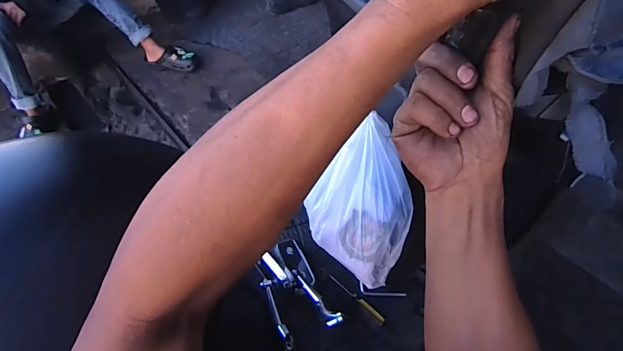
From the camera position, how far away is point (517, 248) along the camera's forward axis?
0.913m

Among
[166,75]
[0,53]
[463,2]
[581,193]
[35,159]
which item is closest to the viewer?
[463,2]

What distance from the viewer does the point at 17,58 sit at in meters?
1.345

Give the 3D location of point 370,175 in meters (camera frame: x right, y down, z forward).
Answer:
(0.069, 0.000, 0.447)

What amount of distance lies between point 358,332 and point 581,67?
48.9 centimetres

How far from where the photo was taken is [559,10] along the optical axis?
233mm

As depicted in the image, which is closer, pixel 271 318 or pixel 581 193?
pixel 271 318

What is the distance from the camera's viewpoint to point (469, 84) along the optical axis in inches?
10.69

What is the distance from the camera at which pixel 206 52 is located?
1.646 metres

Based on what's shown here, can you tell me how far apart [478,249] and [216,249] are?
0.203m

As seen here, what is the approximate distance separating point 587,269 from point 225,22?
1.618 m

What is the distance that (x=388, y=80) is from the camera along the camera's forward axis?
220 millimetres

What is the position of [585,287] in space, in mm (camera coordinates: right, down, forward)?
(625, 255, 850)

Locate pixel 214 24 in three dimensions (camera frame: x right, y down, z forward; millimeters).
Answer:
(-429, -667, 1732)

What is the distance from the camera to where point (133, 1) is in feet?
6.156

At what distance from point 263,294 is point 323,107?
452mm

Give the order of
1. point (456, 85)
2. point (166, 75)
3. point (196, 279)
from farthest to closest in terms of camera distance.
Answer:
point (166, 75), point (456, 85), point (196, 279)

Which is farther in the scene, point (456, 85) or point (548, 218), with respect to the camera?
point (548, 218)

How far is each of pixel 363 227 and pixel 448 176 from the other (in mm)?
189

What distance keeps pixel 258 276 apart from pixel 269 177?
1.458ft

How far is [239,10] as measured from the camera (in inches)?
69.57

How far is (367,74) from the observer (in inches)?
8.34

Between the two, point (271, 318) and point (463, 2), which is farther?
point (271, 318)
